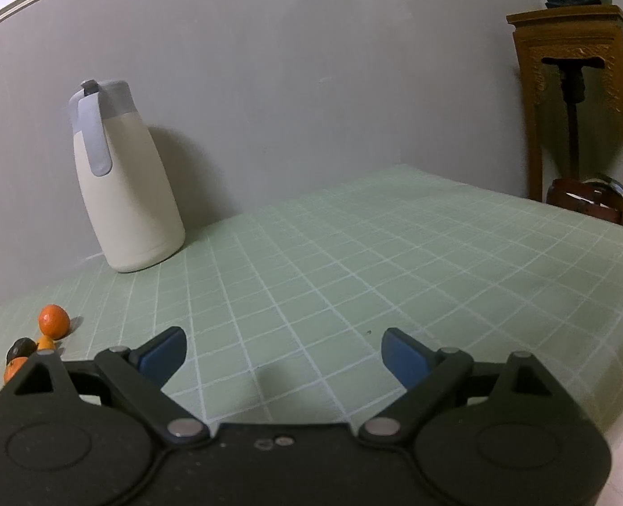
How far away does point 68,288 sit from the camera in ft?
1.37

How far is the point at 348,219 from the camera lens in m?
0.44

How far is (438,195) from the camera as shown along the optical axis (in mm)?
458

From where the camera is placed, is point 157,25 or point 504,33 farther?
point 504,33

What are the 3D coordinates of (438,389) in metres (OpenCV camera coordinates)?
(0.031, 0.032, 0.071)

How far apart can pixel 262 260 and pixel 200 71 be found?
35.7 centimetres

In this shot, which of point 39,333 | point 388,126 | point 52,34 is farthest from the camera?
point 388,126

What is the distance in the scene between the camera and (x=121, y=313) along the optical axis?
32.2 centimetres

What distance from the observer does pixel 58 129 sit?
42.4 centimetres

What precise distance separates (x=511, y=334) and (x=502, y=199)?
0.899 ft

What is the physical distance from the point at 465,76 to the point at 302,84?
1.369ft

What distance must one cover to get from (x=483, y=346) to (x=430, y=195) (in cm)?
32.0

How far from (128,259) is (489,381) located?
45.0 centimetres

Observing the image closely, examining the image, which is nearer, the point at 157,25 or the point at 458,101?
the point at 157,25

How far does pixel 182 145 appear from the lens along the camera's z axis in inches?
20.20

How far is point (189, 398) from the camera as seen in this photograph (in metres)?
0.19

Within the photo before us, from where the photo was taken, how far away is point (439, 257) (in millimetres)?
296

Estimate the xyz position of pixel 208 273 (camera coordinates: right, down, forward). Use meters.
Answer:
(-0.118, 0.024, 0.370)

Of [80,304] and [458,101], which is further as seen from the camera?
[458,101]

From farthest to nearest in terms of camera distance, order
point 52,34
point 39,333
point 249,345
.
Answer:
point 52,34, point 39,333, point 249,345

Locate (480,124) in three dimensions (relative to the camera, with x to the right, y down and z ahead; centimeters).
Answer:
(42.2, -31.3, 70.8)

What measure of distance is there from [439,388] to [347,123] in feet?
1.96

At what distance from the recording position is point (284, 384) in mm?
195
